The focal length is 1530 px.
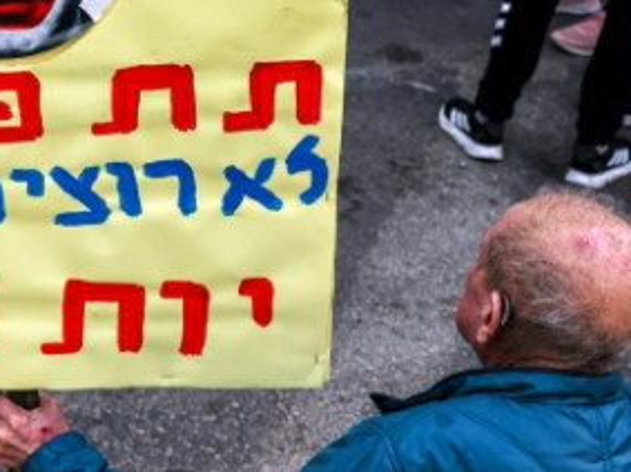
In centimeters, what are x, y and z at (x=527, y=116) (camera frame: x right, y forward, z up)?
(71, 520, 40)

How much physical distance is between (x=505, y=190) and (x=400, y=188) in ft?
1.08

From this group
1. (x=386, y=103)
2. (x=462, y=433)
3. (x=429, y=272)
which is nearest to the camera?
(x=462, y=433)

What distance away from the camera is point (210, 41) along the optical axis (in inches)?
79.9

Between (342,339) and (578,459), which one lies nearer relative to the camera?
(578,459)

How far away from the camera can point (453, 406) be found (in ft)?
6.62

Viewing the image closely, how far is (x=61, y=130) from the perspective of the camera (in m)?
2.06

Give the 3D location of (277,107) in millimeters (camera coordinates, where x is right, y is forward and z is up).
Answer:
(-52, 2089, 174)

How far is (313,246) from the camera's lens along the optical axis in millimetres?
2167

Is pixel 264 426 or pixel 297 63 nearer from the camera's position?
pixel 297 63

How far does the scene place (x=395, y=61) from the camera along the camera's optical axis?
5461 millimetres

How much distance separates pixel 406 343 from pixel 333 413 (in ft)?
1.24

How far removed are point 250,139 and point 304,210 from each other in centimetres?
13

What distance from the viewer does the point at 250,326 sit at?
220 cm

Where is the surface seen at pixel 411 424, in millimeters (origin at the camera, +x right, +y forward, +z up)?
(125, 1993, -245)

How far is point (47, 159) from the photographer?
2076 millimetres

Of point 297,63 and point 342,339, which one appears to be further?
point 342,339

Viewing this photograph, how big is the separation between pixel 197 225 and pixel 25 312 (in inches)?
10.9

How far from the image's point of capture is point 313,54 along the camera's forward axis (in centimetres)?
206

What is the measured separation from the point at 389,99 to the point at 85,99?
10.5 ft

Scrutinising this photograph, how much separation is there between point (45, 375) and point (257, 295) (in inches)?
12.9

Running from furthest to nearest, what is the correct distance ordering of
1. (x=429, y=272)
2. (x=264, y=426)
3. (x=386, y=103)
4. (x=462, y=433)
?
1. (x=386, y=103)
2. (x=429, y=272)
3. (x=264, y=426)
4. (x=462, y=433)

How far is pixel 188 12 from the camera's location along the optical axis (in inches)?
79.3
